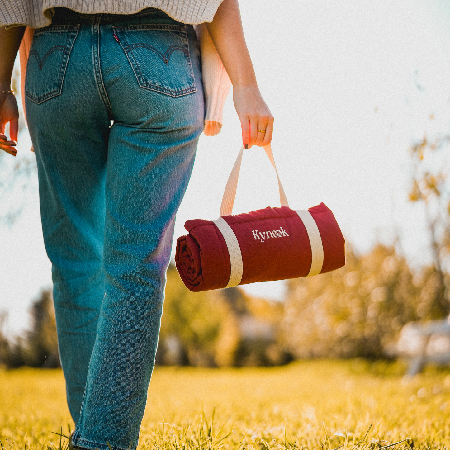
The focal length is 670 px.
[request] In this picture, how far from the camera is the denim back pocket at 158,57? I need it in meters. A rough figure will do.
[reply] ~1.37 m
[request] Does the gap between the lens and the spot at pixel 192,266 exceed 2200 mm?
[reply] no
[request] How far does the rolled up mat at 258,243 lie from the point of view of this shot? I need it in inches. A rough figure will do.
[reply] ~57 in
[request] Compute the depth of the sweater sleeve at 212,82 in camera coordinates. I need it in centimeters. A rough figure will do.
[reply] ~148 cm
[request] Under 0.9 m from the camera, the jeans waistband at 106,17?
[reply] no
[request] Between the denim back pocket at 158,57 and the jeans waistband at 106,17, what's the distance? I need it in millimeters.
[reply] ~134 mm
